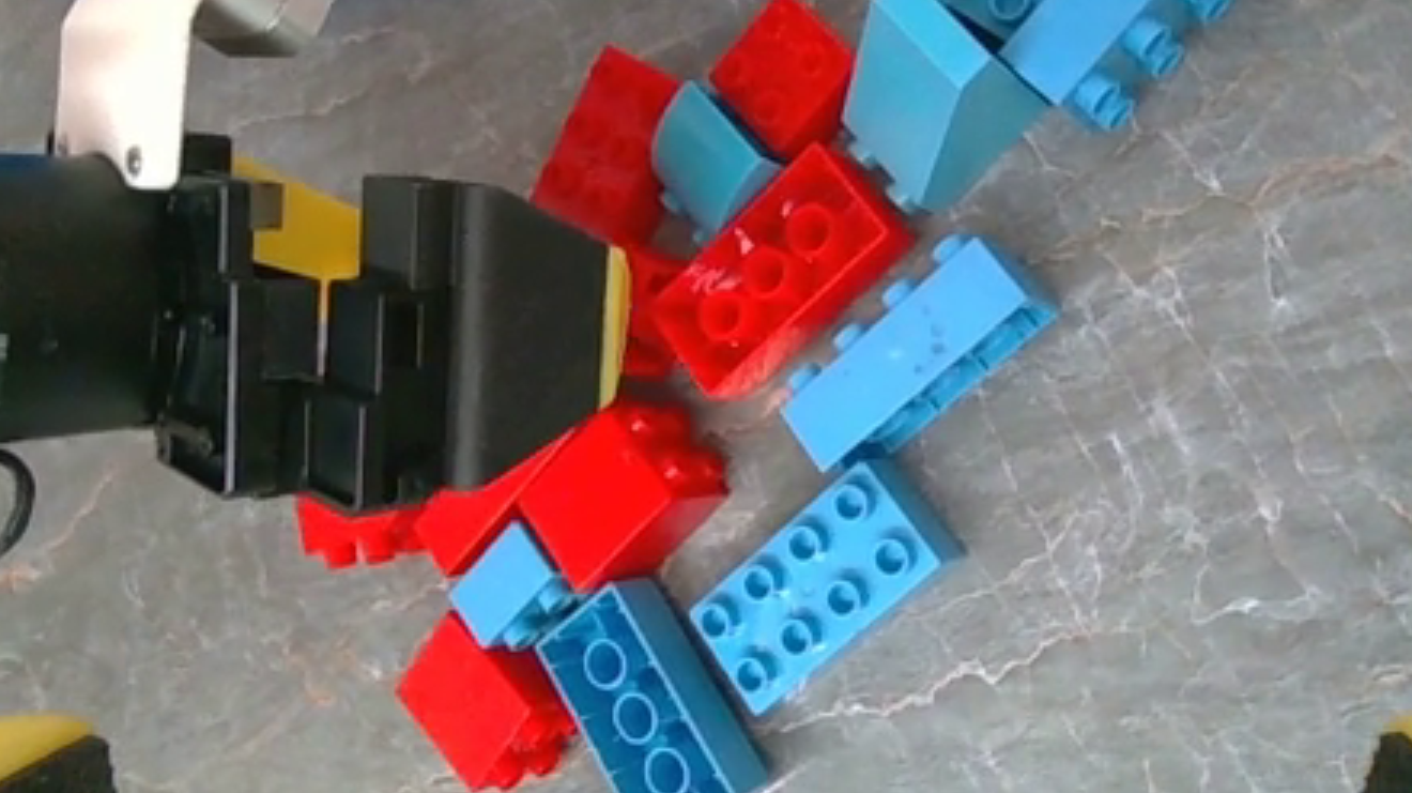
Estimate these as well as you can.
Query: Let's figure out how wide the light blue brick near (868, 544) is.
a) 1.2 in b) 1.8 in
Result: a
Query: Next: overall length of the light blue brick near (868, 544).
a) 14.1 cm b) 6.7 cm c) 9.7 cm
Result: b
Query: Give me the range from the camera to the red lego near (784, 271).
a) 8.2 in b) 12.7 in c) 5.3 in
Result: b
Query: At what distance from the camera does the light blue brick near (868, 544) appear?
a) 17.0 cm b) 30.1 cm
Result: b
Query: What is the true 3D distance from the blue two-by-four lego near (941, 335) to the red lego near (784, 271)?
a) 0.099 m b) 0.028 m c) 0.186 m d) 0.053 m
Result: d
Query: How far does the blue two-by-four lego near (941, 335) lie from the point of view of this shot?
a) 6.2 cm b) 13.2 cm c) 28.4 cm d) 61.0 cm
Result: c
